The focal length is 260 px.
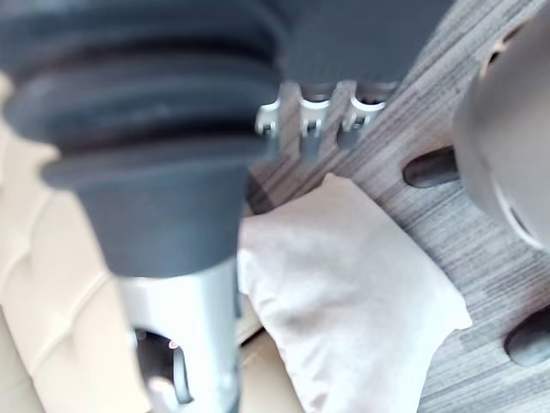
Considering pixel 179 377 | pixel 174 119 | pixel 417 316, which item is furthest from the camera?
pixel 417 316

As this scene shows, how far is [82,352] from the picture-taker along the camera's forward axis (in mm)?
423

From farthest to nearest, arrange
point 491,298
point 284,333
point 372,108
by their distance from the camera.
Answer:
1. point 491,298
2. point 284,333
3. point 372,108

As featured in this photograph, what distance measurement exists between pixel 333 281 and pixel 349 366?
9.0 cm

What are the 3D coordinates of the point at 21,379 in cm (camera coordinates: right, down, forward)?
(-55.1, 36.7, 56.5)

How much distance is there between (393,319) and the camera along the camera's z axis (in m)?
0.32

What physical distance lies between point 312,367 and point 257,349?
7.8 centimetres

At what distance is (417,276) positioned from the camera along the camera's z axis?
404 mm

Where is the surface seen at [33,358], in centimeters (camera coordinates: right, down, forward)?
(-48.2, 29.5, 52.5)

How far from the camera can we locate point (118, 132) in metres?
0.04

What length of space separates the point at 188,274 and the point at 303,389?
288mm

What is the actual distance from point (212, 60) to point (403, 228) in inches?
21.76

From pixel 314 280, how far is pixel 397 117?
1.319 feet

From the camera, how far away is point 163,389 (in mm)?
69

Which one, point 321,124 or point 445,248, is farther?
point 445,248

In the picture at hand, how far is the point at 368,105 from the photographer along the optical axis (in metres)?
0.12

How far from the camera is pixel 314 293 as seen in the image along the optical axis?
0.30 meters

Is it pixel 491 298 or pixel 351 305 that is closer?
pixel 351 305

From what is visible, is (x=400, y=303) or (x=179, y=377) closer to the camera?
(x=179, y=377)

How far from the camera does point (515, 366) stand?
0.45 metres

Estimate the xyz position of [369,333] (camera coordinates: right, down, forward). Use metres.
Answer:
(0.119, 0.136, 0.297)

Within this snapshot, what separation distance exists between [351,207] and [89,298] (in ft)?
1.46

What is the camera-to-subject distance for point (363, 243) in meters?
0.38
